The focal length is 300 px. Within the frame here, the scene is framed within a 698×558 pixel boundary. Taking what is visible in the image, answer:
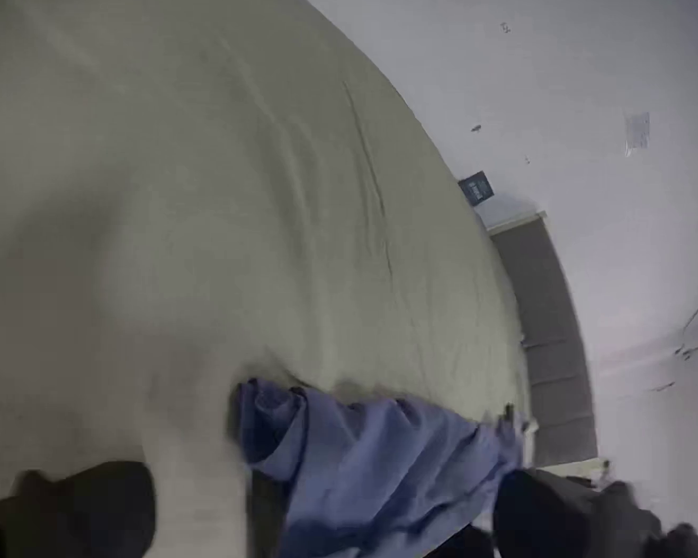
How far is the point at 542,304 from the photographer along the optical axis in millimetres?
1144

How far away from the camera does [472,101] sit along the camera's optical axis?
0.967m

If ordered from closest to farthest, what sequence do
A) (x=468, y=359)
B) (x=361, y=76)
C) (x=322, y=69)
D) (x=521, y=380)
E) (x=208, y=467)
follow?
(x=208, y=467) → (x=322, y=69) → (x=468, y=359) → (x=361, y=76) → (x=521, y=380)

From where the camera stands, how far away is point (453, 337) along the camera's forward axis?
1.350 ft

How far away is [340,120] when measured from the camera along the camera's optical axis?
32.8 cm

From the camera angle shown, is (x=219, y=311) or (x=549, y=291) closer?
(x=219, y=311)

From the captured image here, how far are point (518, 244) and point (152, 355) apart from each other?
156.2cm

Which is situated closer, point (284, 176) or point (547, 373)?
point (284, 176)

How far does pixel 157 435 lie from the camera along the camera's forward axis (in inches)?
3.31

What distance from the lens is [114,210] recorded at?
9.9 cm

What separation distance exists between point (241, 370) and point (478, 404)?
45.0cm

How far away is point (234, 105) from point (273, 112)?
1.71 inches

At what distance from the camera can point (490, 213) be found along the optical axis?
145.4 cm

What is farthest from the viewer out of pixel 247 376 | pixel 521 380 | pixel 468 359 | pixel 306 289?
pixel 521 380

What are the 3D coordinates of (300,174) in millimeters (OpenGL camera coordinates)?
(-36, 81, -221)

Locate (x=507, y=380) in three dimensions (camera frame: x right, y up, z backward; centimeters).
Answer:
(45.0, -26.8, -73.7)

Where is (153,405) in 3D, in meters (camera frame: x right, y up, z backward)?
(-0.073, -0.045, -0.088)

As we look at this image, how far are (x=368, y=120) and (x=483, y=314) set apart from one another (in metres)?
0.479

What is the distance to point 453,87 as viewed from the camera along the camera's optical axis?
0.926 m

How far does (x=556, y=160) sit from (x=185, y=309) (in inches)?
61.38

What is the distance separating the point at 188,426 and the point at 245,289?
7.2 cm

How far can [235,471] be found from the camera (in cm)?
10.4

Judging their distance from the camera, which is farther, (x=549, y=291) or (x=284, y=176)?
(x=549, y=291)
